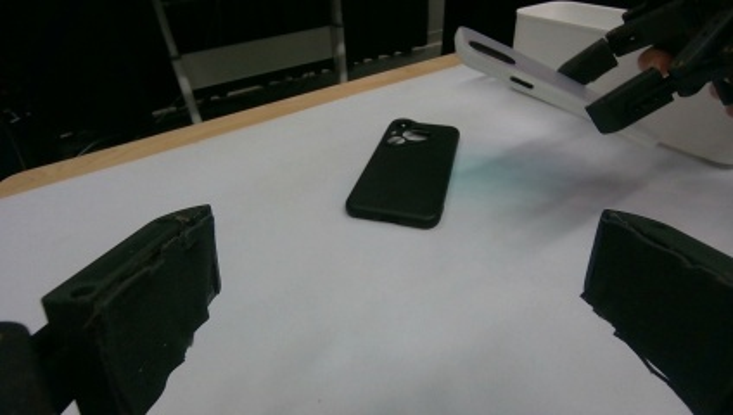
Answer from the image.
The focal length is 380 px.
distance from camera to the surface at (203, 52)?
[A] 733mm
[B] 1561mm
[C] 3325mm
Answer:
B
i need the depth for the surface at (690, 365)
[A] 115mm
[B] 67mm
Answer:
B
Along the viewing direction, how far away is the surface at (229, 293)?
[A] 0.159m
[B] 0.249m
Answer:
B
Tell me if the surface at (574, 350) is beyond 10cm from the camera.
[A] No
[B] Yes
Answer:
B
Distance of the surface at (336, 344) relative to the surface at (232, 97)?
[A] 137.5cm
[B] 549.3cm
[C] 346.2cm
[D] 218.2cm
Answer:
D
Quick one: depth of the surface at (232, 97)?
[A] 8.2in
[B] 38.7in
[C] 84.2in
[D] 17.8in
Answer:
C
